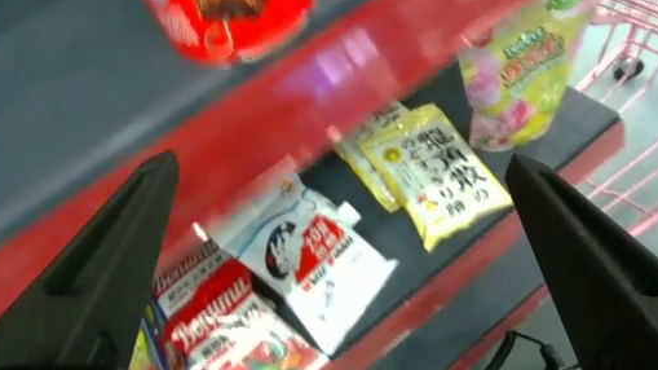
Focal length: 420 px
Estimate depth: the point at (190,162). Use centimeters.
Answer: 15.7 cm
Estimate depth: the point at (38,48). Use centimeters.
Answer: 21.0 cm
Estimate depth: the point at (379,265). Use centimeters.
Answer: 53.9 cm
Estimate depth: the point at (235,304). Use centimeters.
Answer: 50.9 cm
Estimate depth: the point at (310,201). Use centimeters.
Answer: 56.4 cm
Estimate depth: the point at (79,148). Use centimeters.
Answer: 15.8 cm
